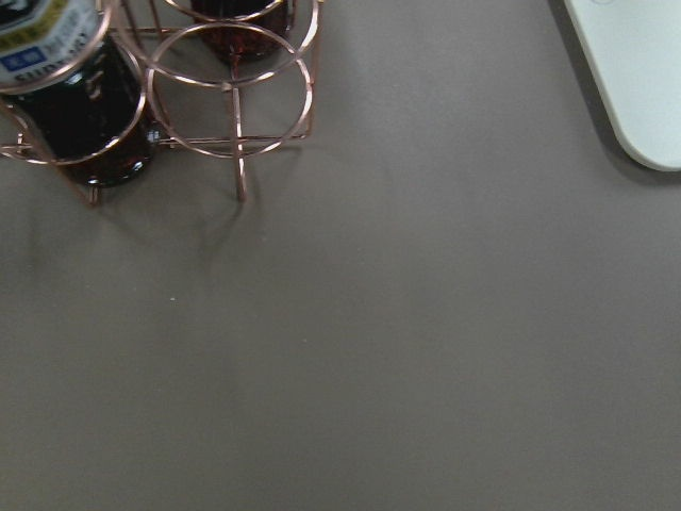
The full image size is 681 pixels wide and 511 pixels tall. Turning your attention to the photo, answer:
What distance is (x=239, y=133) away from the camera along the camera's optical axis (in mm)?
318

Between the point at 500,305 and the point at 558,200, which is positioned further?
the point at 558,200

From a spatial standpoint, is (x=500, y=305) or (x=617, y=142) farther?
(x=617, y=142)

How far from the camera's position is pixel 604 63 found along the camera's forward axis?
0.369 m

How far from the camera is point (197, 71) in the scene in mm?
329

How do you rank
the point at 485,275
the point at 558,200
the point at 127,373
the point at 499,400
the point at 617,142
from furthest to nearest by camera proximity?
the point at 617,142 > the point at 558,200 > the point at 485,275 > the point at 499,400 > the point at 127,373

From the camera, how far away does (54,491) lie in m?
0.246

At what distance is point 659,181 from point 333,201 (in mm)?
235

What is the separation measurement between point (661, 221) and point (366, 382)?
235 millimetres

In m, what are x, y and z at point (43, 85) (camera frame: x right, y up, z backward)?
(-0.117, 0.068, -0.194)

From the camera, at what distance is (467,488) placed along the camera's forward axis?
0.271 meters

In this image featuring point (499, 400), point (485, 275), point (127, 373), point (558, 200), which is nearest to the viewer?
point (127, 373)

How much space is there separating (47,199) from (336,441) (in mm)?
218

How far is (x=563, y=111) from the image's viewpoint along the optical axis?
359 millimetres

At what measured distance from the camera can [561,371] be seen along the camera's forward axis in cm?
29.9

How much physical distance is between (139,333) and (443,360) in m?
0.173

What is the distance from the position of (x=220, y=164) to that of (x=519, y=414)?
0.235 m

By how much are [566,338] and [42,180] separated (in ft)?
1.088

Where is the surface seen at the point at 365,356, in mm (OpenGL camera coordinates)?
(14, -57, -287)

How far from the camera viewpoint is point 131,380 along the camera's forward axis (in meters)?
0.266

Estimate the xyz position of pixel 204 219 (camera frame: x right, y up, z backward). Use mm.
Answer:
(-82, 23, -299)

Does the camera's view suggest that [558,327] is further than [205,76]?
No

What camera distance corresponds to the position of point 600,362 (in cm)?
30.4
